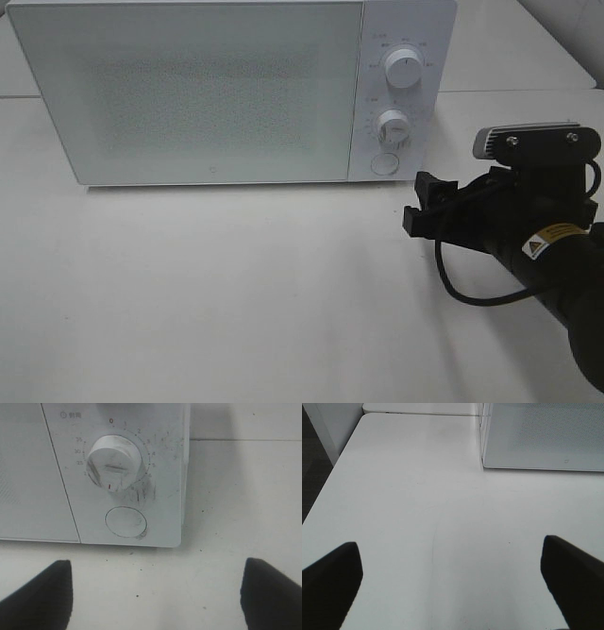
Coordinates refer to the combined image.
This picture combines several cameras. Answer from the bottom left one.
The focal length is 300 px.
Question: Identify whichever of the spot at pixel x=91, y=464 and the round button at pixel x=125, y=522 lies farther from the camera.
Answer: round button at pixel x=125, y=522

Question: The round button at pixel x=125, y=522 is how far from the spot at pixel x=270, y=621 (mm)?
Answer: 175

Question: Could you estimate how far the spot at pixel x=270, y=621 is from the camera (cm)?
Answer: 9.7

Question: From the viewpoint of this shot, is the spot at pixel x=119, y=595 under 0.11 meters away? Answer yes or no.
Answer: no

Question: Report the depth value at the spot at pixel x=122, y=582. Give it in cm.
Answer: 27.0

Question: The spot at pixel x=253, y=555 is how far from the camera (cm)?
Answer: 28.4

